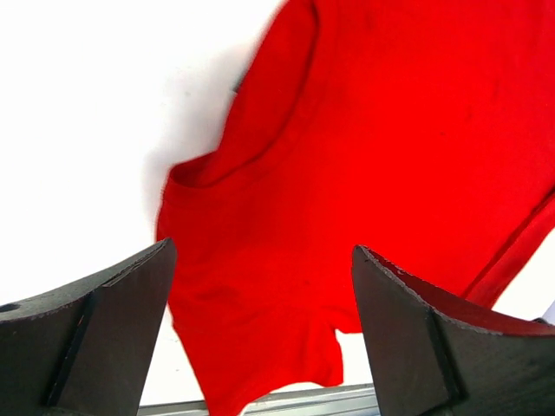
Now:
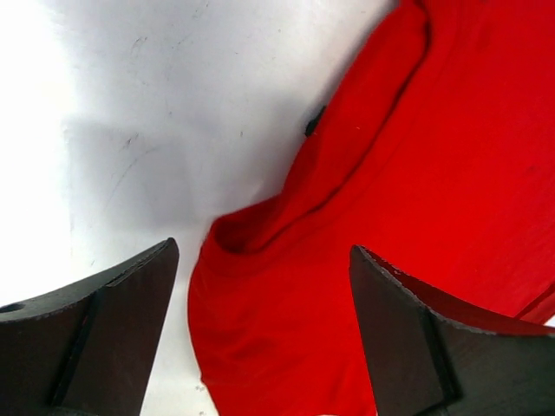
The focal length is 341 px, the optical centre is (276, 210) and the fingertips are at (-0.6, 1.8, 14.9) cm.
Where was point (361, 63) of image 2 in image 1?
[269, 35]
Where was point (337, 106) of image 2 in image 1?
[256, 68]
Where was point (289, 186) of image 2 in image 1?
[227, 135]
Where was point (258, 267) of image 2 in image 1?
[211, 209]
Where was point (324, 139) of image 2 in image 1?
[251, 96]
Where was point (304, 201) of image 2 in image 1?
[243, 150]
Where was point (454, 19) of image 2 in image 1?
[333, 3]
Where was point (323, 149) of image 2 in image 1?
[250, 103]
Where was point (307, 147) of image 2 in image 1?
[238, 103]
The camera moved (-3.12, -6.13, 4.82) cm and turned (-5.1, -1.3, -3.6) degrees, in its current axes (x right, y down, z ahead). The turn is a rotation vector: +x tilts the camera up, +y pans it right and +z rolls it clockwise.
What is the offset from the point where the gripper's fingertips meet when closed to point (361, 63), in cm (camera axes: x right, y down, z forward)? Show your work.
Match in image 1: (269, 35)
Lens distortion: small
With the camera's turn undone = (269, 35) rotated by (5.1, 1.3, 3.6) degrees = (289, -5)
Disparity in x = 289 - 361 = -72 px
Pixels from centre = 289 - 276 = 13 px
Depth = (focal length * move right - pixels from centre * move ahead) / disparity = (341 * (-3.12) - 13 * 4.82) / (-72) = (-1063.92 - 62.66) / (-72) = -1126.58 / (-72) = 15.6 cm
Right of the camera = (x - centre x) * depth / focal length = (361 - 276) * 15.6 / 341 = 3.9 cm
Down from the camera = (y - centre y) * depth / focal length = (63 - 210) * 15.6 / 341 = -6.7 cm
From the fingertips = (right, down, depth) - fingertips = (3.9, -6.7, 15.6) - (-0.6, 1.8, 14.9) = (4.5, -8.5, 0.7) cm
Would the fingertips close on that exact spot? no
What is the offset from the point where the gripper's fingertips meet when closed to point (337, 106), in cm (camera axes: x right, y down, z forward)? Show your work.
Match in image 1: (256, 68)
Lens distortion: small
With the camera's turn undone = (256, 68) rotated by (5.1, 1.3, 3.6) degrees = (273, 30)
Disparity in y = 30 - 106 = -76 px
Pixels from centre = 30 - 210 = -180 px
Depth = (focal length * move down - pixels from centre * move ahead) / disparity = (341 * (-6.13) - (-180) * 4.82) / (-76) = (-2090.33 - (-867.6)) / (-76) = -1222.73 / (-76) = 16.1 cm
Right of the camera = (x - centre x) * depth / focal length = (337 - 276) * 16.1 / 341 = 2.9 cm
Down from the camera = (y - centre y) * depth / focal length = (106 - 210) * 16.1 / 341 = -4.9 cm
From the fingertips = (right, down, depth) - fingertips = (2.9, -4.9, 16.1) - (-0.6, 1.8, 14.9) = (3.5, -6.7, 1.2) cm
Would the fingertips close on that exact spot? no
